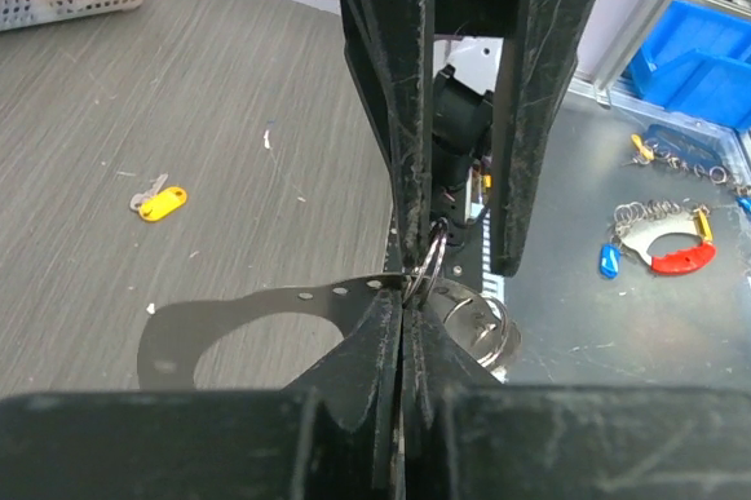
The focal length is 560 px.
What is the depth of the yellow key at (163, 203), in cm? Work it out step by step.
Actual size ≈ 4.6 cm
Opposite edges: (143, 217), (184, 189)
Size in pixels = √((184 − 143)² + (217 − 189)²) = 50 px
Depth = focal length × actual size ÷ size in pixels = 560 × 4.6 ÷ 50 = 51.5 cm
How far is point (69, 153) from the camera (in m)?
0.539
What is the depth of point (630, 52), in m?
0.835
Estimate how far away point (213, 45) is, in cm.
69.0
